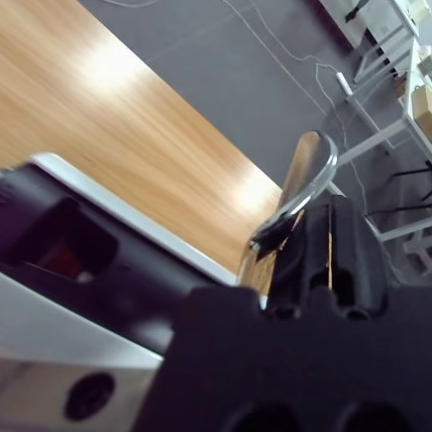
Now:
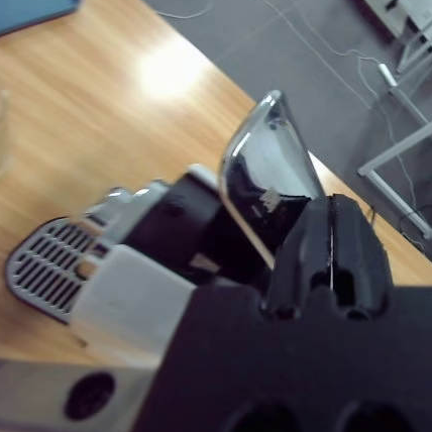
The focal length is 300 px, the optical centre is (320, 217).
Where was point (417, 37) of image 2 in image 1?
[374, 50]
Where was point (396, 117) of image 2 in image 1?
[349, 124]
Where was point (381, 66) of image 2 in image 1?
[338, 74]
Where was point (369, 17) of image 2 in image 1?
[329, 26]
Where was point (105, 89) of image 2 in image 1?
[8, 74]
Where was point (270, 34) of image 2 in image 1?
[224, 32]
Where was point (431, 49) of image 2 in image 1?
[387, 62]
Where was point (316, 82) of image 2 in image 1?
[271, 84]
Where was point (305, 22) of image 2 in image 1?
[263, 24]
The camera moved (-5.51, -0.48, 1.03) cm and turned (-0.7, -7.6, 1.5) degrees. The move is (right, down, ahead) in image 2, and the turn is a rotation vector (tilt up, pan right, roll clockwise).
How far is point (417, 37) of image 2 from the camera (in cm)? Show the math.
In image 1: (374, 50)
Lens distortion: small
Corrected for the turn = (374, 50) rotated by (0.7, 7.6, -1.5) degrees = (412, 38)
Parallax in x = 412 - 417 = -5 px, too small to triangulate
Depth ≈ 344.1 cm
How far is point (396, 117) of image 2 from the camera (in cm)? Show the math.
In image 1: (349, 124)
Lens distortion: small
Corrected for the turn = (349, 124) rotated by (0.7, 7.6, -1.5) degrees = (388, 117)
Parallax in x = 388 - 396 = -8 px, too small to triangulate
Depth ≈ 266.4 cm
